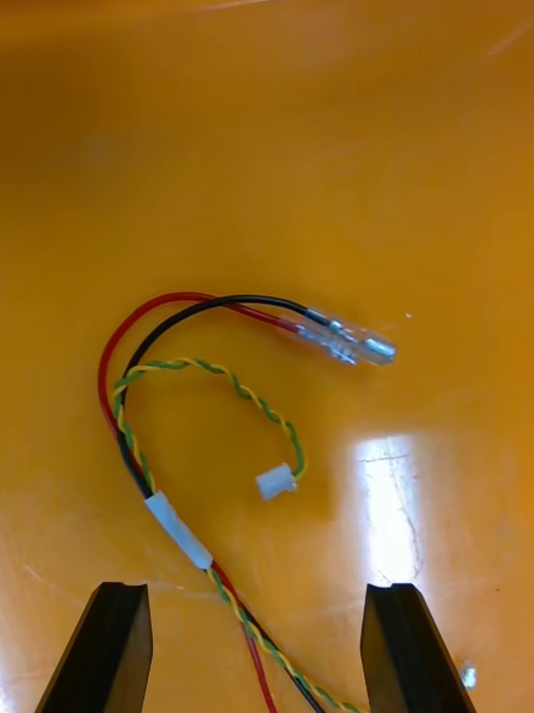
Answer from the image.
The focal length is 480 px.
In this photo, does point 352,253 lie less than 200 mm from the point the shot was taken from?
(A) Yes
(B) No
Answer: A
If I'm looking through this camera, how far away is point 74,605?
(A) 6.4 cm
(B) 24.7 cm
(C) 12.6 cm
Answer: C
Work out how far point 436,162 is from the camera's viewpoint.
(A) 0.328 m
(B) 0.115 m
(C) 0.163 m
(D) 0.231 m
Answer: B
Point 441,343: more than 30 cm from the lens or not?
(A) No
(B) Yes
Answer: A
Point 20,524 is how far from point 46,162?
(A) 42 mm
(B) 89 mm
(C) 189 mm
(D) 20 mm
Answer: B
